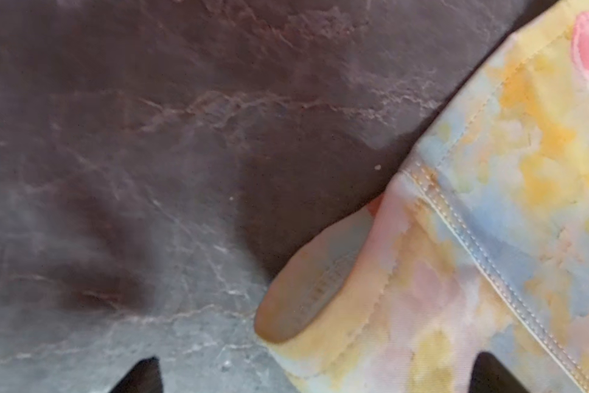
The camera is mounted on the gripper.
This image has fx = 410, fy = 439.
Query: How big is the gap between the gripper tips and the cloth @ column 569, row 234? Say it as you would aloud.
Result: thirteen centimetres
